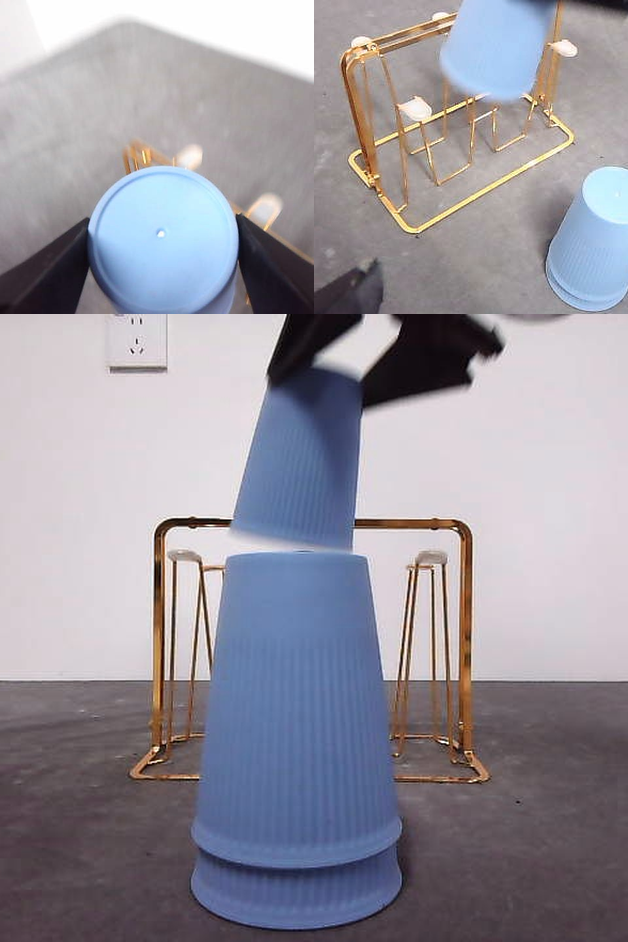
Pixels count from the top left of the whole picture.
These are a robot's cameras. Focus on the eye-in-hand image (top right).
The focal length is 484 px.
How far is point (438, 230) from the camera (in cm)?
49.0
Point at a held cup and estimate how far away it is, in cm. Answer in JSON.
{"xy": [496, 16], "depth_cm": 30.9}
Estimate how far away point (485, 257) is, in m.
0.476
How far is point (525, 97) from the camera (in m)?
0.634
